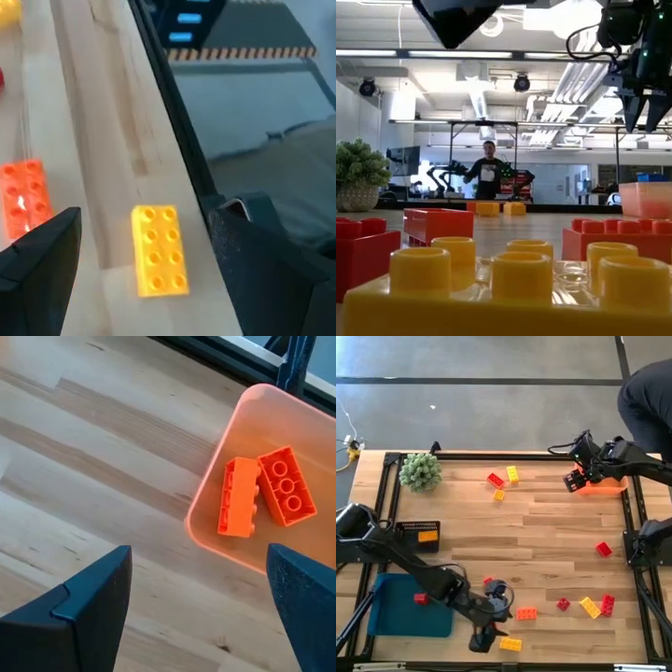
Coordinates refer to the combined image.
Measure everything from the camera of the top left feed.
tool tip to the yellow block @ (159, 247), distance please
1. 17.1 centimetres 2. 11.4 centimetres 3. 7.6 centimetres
2. 11.4 centimetres
